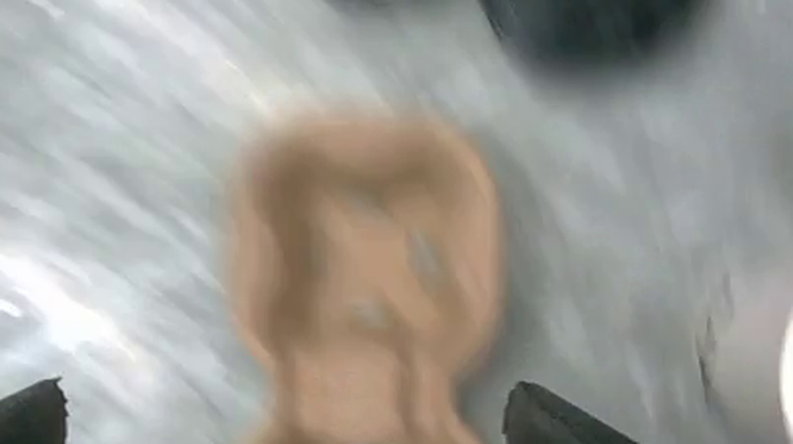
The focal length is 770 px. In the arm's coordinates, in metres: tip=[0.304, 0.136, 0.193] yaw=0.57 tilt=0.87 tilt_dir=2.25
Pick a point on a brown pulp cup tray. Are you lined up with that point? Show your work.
Brown pulp cup tray: pixel (359, 390)
Spot straight below the gripper: (358, 348)
Offset right in the picture ≈ 0.001 m
Offset up in the picture ≈ -0.016 m
Picture right, in the arm's axes = (cos(yaw), sin(yaw)) = (cos(0.57), sin(0.57)) = (0.842, 0.540)
Picture up, in the arm's axes = (-sin(yaw), cos(yaw)) = (-0.540, 0.842)
Move = offset right × picture right + offset up × picture up = 0.001 × (0.842, 0.540) + (-0.016) × (-0.540, 0.842) = (0.009, -0.013) m
New position = tip + move = (0.304, 0.136) + (0.009, -0.013) = (0.313, 0.123) m
Length of the move = √(0.009² + (-0.013)²) = 0.016 m
Lined up (within 0.02 m)? 0.016 < 0.02, so yes
